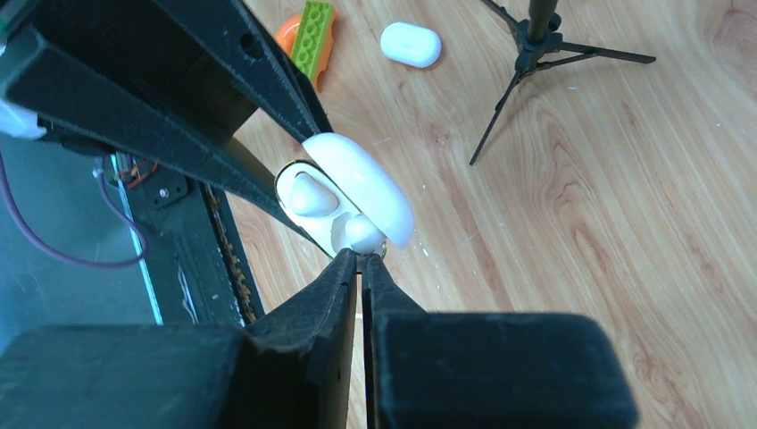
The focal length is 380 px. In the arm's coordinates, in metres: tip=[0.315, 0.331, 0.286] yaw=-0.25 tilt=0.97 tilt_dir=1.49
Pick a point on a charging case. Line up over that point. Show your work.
Charging case: pixel (345, 173)
Spot straight below the gripper: (435, 246)
Error right in the picture ≈ 0.002 m
Error up in the picture ≈ 0.029 m
Picture right, in the arm's axes = (cos(yaw), sin(yaw)) = (cos(-0.25), sin(-0.25)) = (0.969, -0.247)
Picture up, in the arm's axes = (-sin(yaw), cos(yaw)) = (0.247, 0.969)
Move = error right × picture right + error up × picture up = 0.002 × (0.969, -0.247) + 0.029 × (0.247, 0.969) = (0.009, 0.028) m
Goal = tip + move = (0.315, 0.331) + (0.009, 0.028) = (0.324, 0.359) m
Distance to move = √(0.009² + 0.028²) = 0.029 m
Lined up already (within 0.02 m)? 0.029 ≥ 0.02, so no
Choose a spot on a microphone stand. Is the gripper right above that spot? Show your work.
Microphone stand: pixel (537, 39)
Spot straight below the gripper: (435, 246)
Error right in the picture ≈ 0.096 m
Error up in the picture ≈ 0.168 m
Picture right, in the arm's axes = (cos(yaw), sin(yaw)) = (cos(-0.25), sin(-0.25)) = (0.969, -0.247)
Picture up, in the arm's axes = (-sin(yaw), cos(yaw)) = (0.247, 0.969)
Move = error right × picture right + error up × picture up = 0.096 × (0.969, -0.247) + 0.168 × (0.247, 0.969) = (0.135, 0.139) m
Goal = tip + move = (0.315, 0.331) + (0.135, 0.139) = (0.450, 0.470) m
Distance to move = √(0.135² + 0.139²) = 0.194 m
Lined up (within 0.02 m)? 0.194 ≥ 0.02, so no
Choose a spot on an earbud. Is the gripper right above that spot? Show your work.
Earbud: pixel (313, 203)
Spot straight below the gripper: (435, 246)
Error right in the picture ≈ -0.012 m
Error up in the picture ≈ 0.021 m
Picture right, in the arm's axes = (cos(yaw), sin(yaw)) = (cos(-0.25), sin(-0.25)) = (0.969, -0.247)
Picture up, in the arm's axes = (-sin(yaw), cos(yaw)) = (0.247, 0.969)
Move = error right × picture right + error up × picture up = -0.012 × (0.969, -0.247) + 0.021 × (0.247, 0.969) = (-0.006, 0.023) m
Goal = tip + move = (0.315, 0.331) + (-0.006, 0.023) = (0.309, 0.354) m
Distance to move = √((-0.006)² + 0.023²) = 0.024 m
Lined up (within 0.02 m)? 0.024 ≥ 0.02, so no
